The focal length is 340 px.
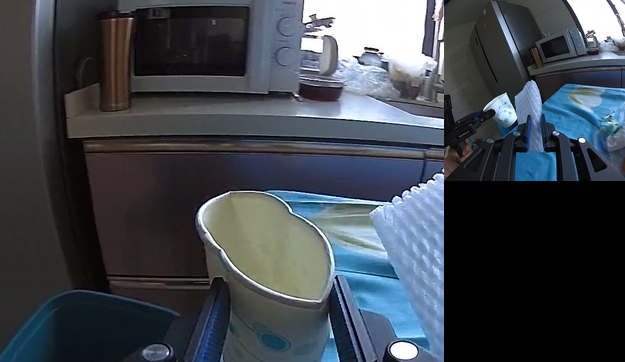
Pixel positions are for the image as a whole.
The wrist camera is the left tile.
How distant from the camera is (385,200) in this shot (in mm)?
706

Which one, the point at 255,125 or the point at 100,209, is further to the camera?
the point at 100,209

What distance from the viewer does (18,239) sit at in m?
0.63

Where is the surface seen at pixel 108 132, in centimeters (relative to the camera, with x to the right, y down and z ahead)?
(-22.4, -9.5, 65.0)

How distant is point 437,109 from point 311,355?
4.038 ft

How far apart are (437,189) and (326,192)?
523 millimetres

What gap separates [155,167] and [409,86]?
0.93m

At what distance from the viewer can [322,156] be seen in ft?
2.20

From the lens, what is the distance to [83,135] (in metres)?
0.65

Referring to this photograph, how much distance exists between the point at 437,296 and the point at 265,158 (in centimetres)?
52.7

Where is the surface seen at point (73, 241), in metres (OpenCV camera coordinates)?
(-0.330, 0.126, 0.701)

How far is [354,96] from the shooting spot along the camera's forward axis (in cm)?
99.6

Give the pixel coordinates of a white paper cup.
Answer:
(269, 285)

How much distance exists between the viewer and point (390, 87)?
107.4 cm

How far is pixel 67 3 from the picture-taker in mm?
581

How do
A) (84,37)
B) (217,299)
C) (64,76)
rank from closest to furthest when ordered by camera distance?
(217,299) < (64,76) < (84,37)

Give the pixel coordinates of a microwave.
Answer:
(213, 41)

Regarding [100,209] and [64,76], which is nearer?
[64,76]

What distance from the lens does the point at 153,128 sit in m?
0.65

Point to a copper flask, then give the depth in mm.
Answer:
[115,60], 645 mm

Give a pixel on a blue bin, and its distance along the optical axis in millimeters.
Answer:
(73, 330), 369 millimeters
